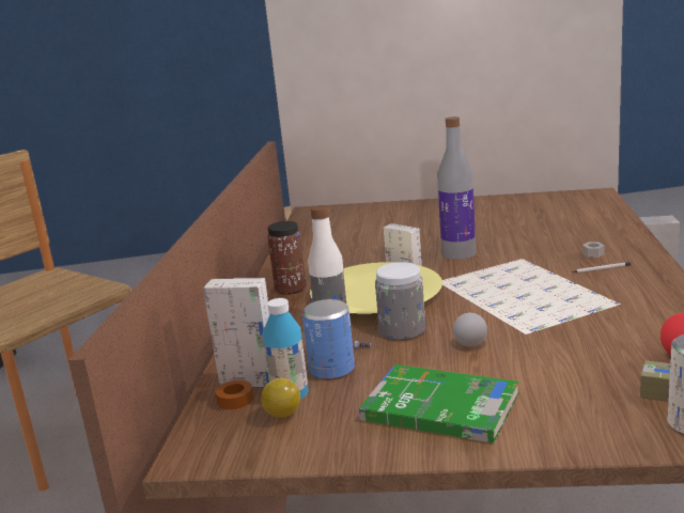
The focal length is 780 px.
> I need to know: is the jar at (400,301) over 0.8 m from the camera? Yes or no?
Yes.
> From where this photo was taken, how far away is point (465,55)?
Looks like 1.999 m.
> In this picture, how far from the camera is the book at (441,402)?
Roughly 1.098 m.
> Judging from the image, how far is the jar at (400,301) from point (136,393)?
Around 0.450 m, point to point.
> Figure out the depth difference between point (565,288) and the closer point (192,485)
Roughly 0.454 m.
